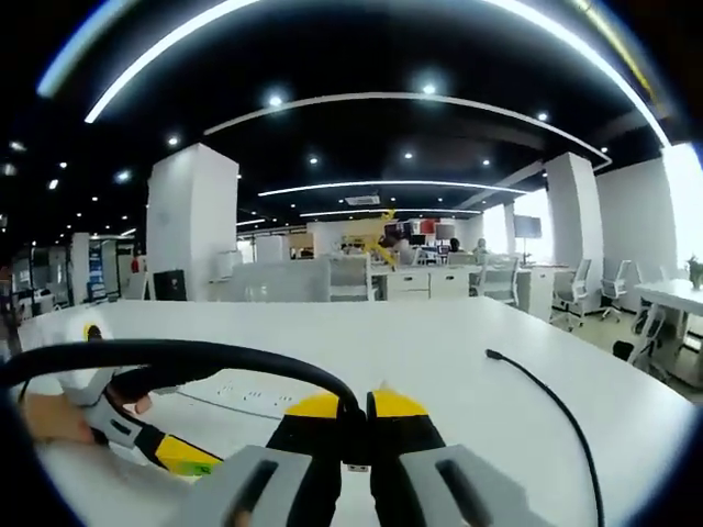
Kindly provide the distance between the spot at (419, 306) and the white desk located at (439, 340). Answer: ~11.8 in
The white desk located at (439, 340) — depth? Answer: ~16.6 in
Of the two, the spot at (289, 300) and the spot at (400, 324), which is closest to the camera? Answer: the spot at (400, 324)
